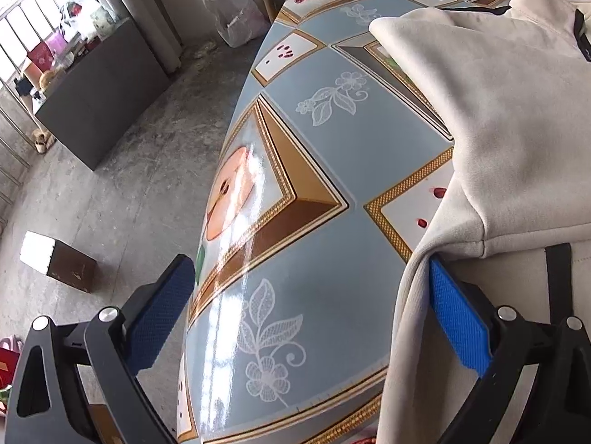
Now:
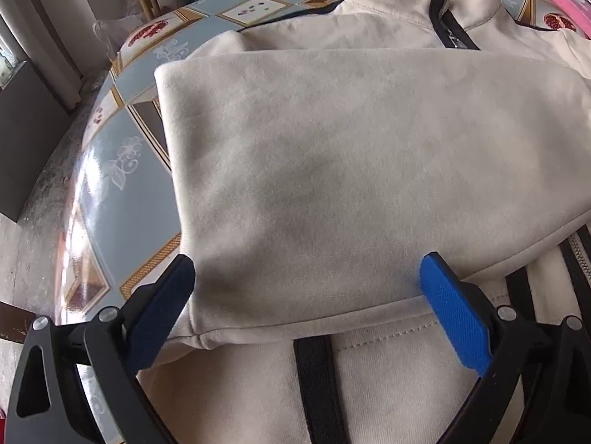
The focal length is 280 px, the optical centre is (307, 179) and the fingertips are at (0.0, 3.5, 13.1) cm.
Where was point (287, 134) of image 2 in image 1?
[517, 97]
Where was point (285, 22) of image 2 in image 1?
[472, 13]
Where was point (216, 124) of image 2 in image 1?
[462, 75]
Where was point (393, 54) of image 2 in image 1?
[563, 59]
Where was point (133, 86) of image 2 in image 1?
[328, 32]
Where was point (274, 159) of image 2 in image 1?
[518, 111]
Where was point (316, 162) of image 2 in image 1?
[543, 122]
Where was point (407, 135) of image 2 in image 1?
[587, 121]
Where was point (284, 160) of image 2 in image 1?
[525, 114]
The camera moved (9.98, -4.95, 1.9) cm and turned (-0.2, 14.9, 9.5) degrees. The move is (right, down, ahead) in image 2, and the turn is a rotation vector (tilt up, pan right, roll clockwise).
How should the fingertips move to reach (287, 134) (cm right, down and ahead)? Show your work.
Same point in image 1: (517, 97)
Lens distortion: too large to triangulate
Estimated depth ≈ 15.1 cm
Right of the camera = (x − centre x) × depth / focal length = (287 − 307) × 15.1 / 280 = -1.1 cm
Down from the camera = (y − centre y) × depth / focal length = (134 − 179) × 15.1 / 280 = -2.4 cm
From the fingertips = (right, down, depth) − fingertips = (-1.1, -2.4, 15.1) − (0.0, 3.5, 13.1) = (-1.1, -5.9, 2.0) cm
Between the fingers? no
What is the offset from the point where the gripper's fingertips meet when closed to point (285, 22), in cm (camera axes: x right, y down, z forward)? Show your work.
Same point in image 1: (472, 13)
Lens distortion: too large to triangulate
Estimated depth ≈ 22.4 cm
Right of the camera ≈ -2.0 cm
Down from the camera ≈ -14.3 cm
From the fingertips = (right, down, depth) − fingertips = (-2.0, -14.3, 22.4) − (0.0, 3.5, 13.1) = (-2.0, -17.8, 9.3) cm
Between the fingers? no
